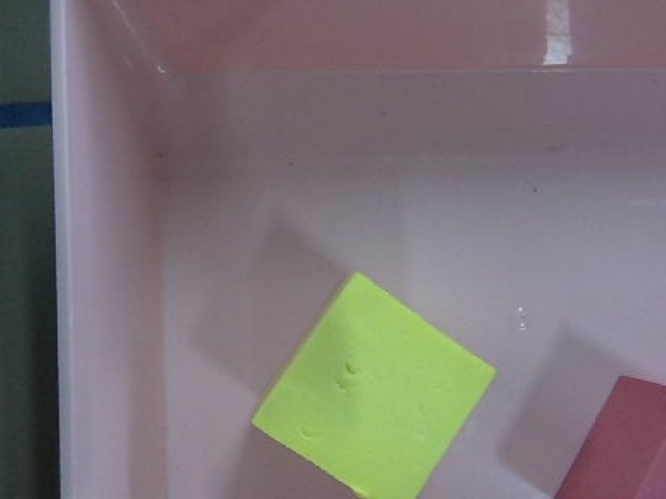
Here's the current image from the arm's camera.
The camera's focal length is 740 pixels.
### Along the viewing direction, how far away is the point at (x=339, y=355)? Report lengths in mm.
About 258 millimetres

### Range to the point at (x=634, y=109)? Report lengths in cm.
About 33.3 centimetres

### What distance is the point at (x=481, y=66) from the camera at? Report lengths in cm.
About 32.8 centimetres

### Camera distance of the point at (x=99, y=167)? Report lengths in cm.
About 24.2 centimetres

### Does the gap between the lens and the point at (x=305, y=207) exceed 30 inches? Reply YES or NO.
NO

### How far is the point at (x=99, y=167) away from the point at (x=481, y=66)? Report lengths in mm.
About 173 millimetres

